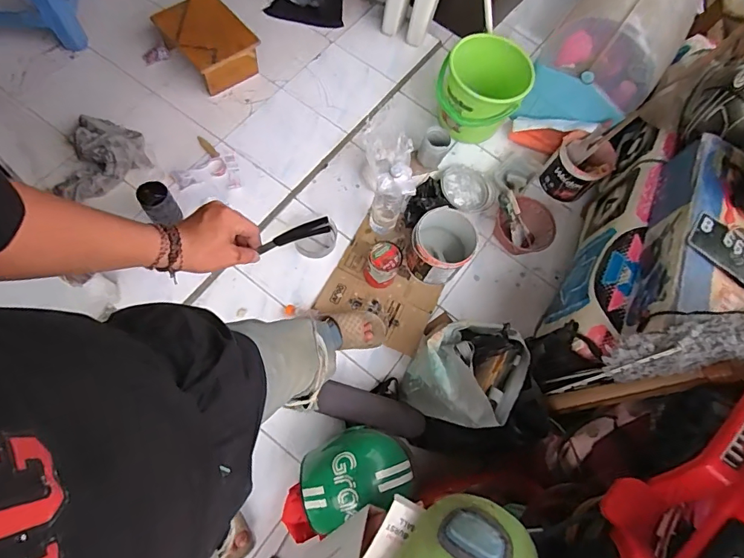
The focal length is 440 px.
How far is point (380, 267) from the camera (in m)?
1.24
